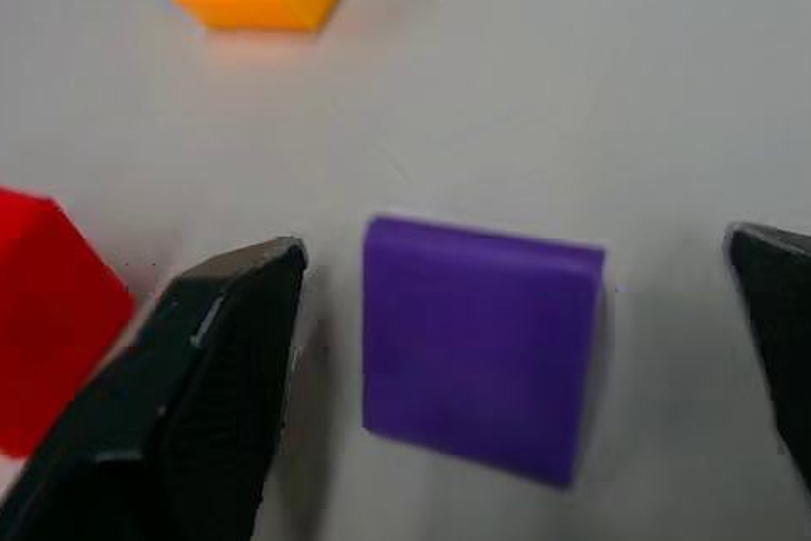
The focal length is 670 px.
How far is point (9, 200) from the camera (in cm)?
9.0
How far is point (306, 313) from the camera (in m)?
0.108
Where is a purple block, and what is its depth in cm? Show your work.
Position in the image: (484, 344)
Edge pixels: (362, 335), (591, 369)
Span in pixels = √((591 - 362)² + (369 - 335)²) = 232 px
Actual span ≈ 3.0 cm
Distance from the camera = focal length × actual span / span in pixels = 670 × 3.0 / 232 = 8.7 cm
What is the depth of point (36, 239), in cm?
8.9
